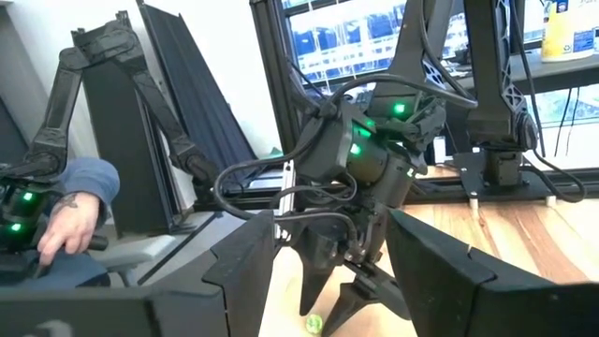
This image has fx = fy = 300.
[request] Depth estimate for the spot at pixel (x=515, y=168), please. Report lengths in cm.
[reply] 48.9
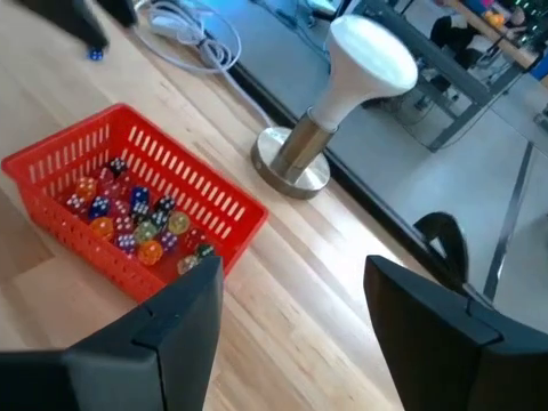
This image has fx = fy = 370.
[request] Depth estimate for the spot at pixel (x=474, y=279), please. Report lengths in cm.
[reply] 202.9
